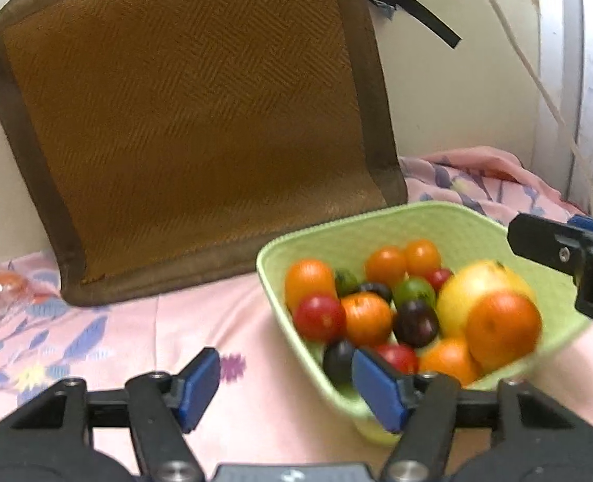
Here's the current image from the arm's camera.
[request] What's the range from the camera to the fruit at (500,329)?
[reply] 15.1 cm
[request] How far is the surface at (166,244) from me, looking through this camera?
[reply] 37.7 cm
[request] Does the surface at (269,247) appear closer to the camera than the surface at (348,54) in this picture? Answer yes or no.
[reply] yes
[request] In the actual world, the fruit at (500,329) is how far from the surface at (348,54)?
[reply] 30.2 cm
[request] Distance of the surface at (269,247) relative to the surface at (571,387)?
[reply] 22.2 cm
